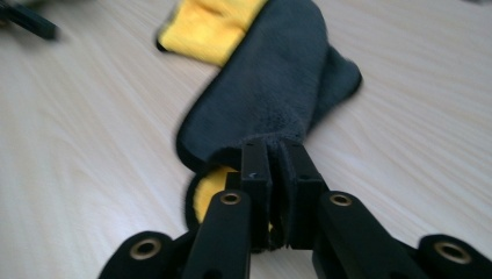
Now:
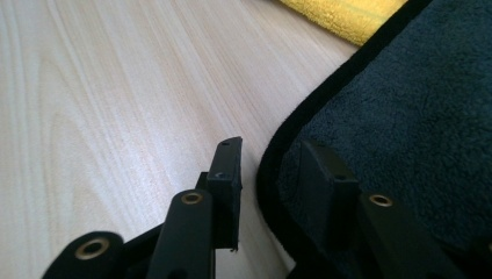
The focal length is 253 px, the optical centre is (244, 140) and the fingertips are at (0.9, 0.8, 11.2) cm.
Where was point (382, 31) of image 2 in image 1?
[232, 57]
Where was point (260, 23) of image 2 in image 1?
[170, 67]
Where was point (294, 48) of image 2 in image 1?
[189, 75]
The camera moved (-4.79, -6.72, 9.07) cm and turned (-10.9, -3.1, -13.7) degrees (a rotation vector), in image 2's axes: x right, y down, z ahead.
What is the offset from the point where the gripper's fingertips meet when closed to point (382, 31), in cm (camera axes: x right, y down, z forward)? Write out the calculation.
In image 1: (232, 57)
Lens distortion: small
Corrected for the turn = (232, 57) rotated by (10.9, 3.1, 13.7) degrees = (273, 1)
Disparity in x = 273 - 382 = -109 px
Pixels from centre = 273 - 244 = 29 px
Depth = (focal length * move right - pixels from centre * move ahead) / disparity = (253 * (-4.79) - 29 * 9.07) / (-109) = (-1211.87 - 263.03) / (-109) = -1474.9 / (-109) = 13.5 cm
Right of the camera = (x - centre x) * depth / focal length = (382 - 244) * 13.5 / 253 = 7.4 cm
Down from the camera = (y - centre y) * depth / focal length = (31 - 140) * 13.5 / 253 = -5.8 cm
Offset = (right, down, depth) - fingertips = (7.4, -5.8, 13.5) - (0.9, 0.8, 11.2) = (6.5, -6.6, 2.3) cm
Between the fingers? no
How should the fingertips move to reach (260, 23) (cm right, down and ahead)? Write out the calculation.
In image 1: (170, 67)
Lens distortion: small
Corrected for the turn = (170, 67) rotated by (10.9, 3.1, 13.7) degrees = (206, -3)
Disparity in x = 206 - 260 = -54 px
Pixels from centre = 206 - 244 = -38 px
Depth = (focal length * move right - pixels from centre * move ahead) / disparity = (253 * (-4.79) - (-38) * 9.07) / (-54) = (-1211.87 - (-344.66)) / (-54) = -867.21 / (-54) = 16.1 cm
Right of the camera = (x - centre x) * depth / focal length = (260 - 244) * 16.1 / 253 = 1.0 cm
Down from the camera = (y - centre y) * depth / focal length = (23 - 140) * 16.1 / 253 = -7.4 cm
Offset = (right, down, depth) - fingertips = (1.0, -7.4, 16.1) - (0.9, 0.8, 11.2) = (0.1, -8.2, 4.9) cm
Between the fingers? no
